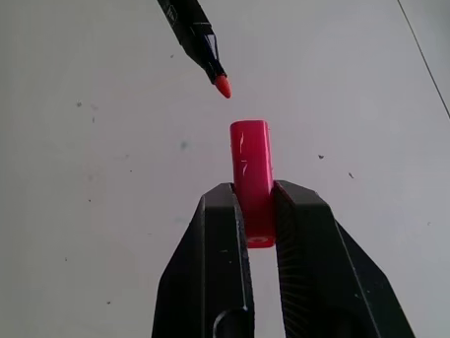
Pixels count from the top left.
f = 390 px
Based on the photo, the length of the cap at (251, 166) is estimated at 3.4cm.
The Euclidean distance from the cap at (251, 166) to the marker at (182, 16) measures 5.2cm.
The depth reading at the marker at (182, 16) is 11.8cm.
